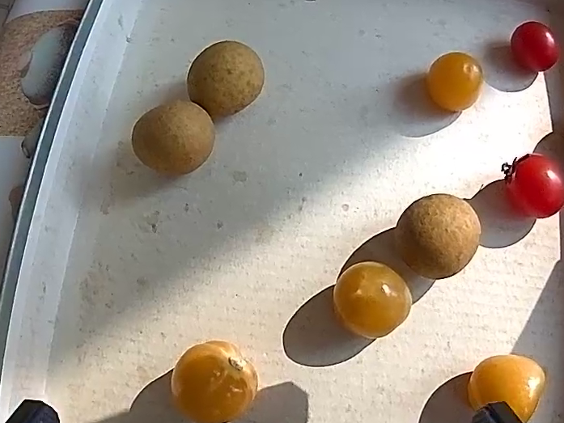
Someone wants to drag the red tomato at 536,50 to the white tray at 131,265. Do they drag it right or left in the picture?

left

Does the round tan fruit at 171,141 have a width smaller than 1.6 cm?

no

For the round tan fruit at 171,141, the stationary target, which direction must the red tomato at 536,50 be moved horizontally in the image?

left

